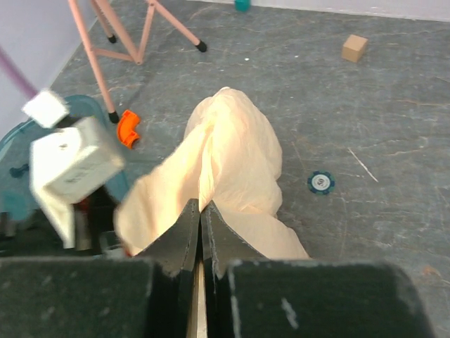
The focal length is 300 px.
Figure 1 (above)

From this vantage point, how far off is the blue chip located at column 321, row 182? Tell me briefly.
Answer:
Somewhere near 48.9 cm.
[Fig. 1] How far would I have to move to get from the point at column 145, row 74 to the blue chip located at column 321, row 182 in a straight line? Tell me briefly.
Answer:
Roughly 44.6 cm.
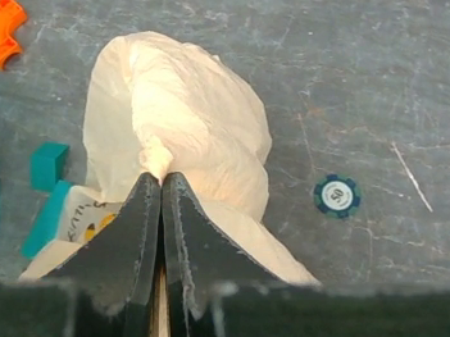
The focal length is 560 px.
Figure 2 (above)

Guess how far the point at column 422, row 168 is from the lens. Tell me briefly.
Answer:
51.9 cm.
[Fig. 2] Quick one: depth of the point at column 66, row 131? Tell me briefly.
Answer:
Somewhere near 53.5 cm.
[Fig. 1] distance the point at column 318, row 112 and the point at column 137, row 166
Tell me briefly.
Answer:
Just about 34.5 cm.
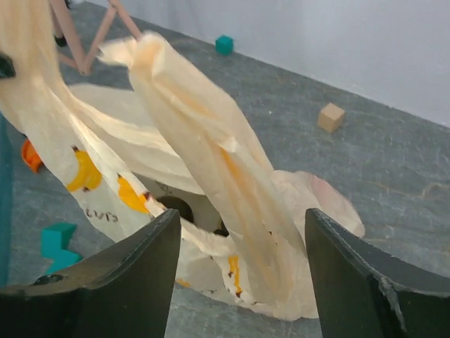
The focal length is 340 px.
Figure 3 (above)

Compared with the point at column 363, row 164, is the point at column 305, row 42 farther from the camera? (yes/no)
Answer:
yes
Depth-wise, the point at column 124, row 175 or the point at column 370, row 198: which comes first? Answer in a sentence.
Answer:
The point at column 124, row 175 is the nearer one.
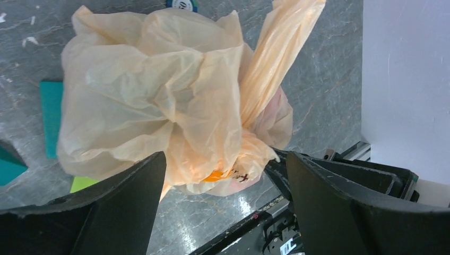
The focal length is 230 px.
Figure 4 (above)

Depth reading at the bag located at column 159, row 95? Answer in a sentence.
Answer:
It's roughly 15.3 cm from the lens.
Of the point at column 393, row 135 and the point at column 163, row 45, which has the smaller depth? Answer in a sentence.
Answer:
It looks like the point at column 163, row 45 is nearer.
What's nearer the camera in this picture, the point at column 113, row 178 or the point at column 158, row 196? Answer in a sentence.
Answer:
The point at column 113, row 178 is the nearer one.
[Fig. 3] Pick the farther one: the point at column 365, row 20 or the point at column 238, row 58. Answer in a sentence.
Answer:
The point at column 238, row 58 is further away.
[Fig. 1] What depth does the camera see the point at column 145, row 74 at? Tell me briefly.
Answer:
Maybe 67.6 cm.
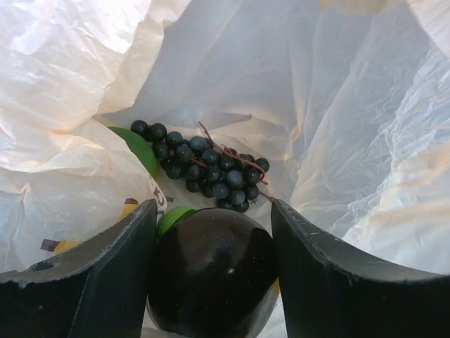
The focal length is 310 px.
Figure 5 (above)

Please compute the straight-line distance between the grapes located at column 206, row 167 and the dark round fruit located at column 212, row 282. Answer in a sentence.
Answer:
It's about 23.2 cm.
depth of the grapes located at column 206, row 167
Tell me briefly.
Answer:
Estimated at 34.0 cm.
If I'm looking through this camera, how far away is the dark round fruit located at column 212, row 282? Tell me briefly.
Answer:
Looks like 11.3 cm.
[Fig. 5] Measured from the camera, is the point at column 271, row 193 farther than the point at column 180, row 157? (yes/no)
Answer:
yes
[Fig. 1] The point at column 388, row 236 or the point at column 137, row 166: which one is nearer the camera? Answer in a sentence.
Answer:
The point at column 388, row 236 is nearer.
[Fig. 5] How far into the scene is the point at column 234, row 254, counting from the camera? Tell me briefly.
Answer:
Depth: 11.9 cm.
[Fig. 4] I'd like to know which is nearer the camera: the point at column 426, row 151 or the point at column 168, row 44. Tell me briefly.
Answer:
The point at column 168, row 44, I think.
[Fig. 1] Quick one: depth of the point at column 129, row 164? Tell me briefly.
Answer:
58.5 cm from the camera.
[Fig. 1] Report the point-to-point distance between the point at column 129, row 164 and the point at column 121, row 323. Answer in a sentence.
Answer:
It comes to 58.4 cm.
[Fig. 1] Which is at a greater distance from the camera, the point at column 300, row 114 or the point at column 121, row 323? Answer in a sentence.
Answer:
That's the point at column 300, row 114.
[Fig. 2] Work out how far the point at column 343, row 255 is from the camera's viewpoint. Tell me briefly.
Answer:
Maybe 49.3 cm.
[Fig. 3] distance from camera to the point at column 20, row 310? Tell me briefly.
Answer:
Somewhere near 4.8 cm.
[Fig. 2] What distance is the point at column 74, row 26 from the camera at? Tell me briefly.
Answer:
57.6 cm.
